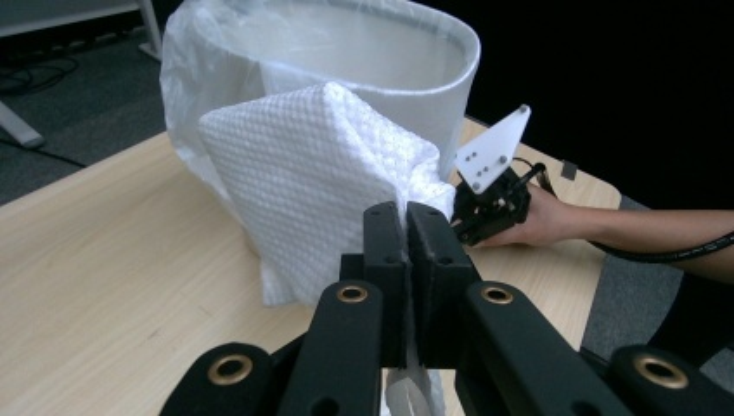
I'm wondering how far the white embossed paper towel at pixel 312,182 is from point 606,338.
52.9 inches
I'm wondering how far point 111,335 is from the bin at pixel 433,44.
15.7 inches
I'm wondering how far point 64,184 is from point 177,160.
5.1 inches
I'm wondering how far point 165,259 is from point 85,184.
6.6 inches
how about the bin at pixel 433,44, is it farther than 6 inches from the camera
Yes
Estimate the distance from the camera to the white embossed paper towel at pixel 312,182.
5.5 inches
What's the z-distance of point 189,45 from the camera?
9.9 inches
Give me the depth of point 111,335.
13.4 inches
